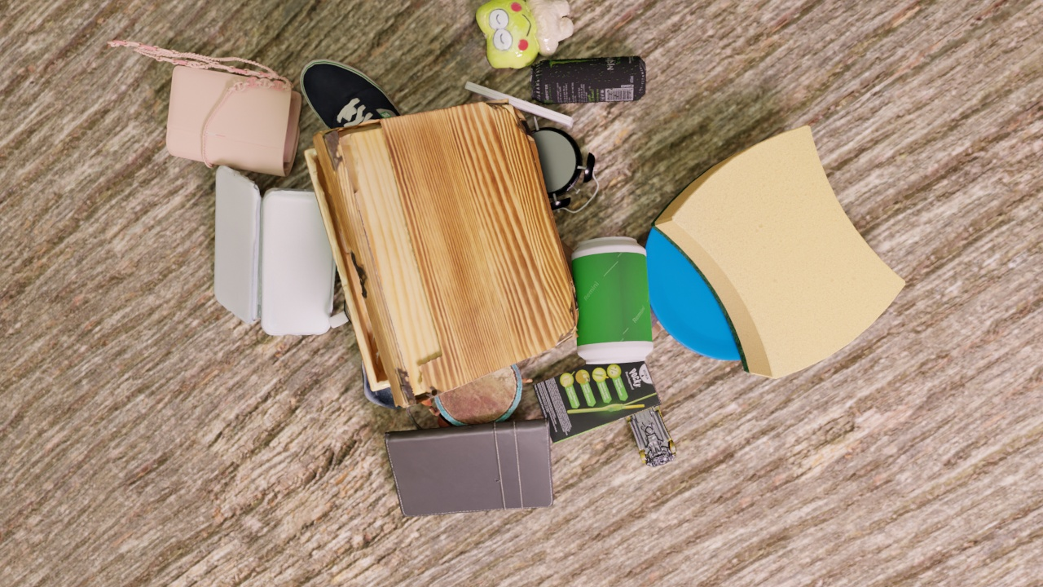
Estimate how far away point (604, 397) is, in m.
0.96
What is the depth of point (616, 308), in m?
0.83
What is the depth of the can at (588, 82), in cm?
90.6
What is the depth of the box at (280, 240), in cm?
96.6
